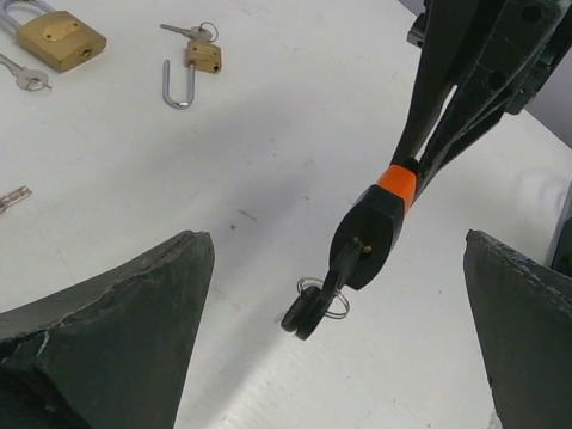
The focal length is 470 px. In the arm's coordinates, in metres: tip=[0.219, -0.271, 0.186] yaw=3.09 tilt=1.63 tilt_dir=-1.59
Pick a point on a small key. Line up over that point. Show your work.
Small key: at (30, 80)
Where the gripper would land: (201, 402)
Error right in the image ≈ -0.167 m
Error up in the image ≈ 0.188 m
Image right, in the arm's axes = (cos(yaw), sin(yaw)) = (cos(3.09), sin(3.09)) = (-0.999, 0.052)
Image up, in the arm's axes = (-sin(yaw), cos(yaw)) = (-0.052, -0.999)
Move = error right · image right + error up · image up = -0.167 · (-0.999, 0.052) + 0.188 · (-0.052, -0.999) = (0.157, -0.196) m
Target = tip + move = (0.219, -0.271) + (0.157, -0.196) = (0.376, -0.467) m
Distance to move = √(0.157² + (-0.196)²) = 0.251 m
Lined up already (within 0.02 m)? 0.251 ≥ 0.02, so no
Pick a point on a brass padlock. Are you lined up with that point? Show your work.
Brass padlock: at (60, 38)
Where the gripper would land: (201, 402)
Error right in the image ≈ -0.163 m
Error up in the image ≈ 0.224 m
Image right, in the arm's axes = (cos(yaw), sin(yaw)) = (cos(3.09), sin(3.09)) = (-0.999, 0.052)
Image up, in the arm's axes = (-sin(yaw), cos(yaw)) = (-0.052, -0.999)
Move = error right · image right + error up · image up = -0.163 · (-0.999, 0.052) + 0.224 · (-0.052, -0.999) = (0.151, -0.232) m
Target = tip + move = (0.219, -0.271) + (0.151, -0.232) = (0.370, -0.503) m
Distance to move = √(0.151² + (-0.232)²) = 0.277 m
Lined up (within 0.02 m)? 0.277 ≥ 0.02, so no
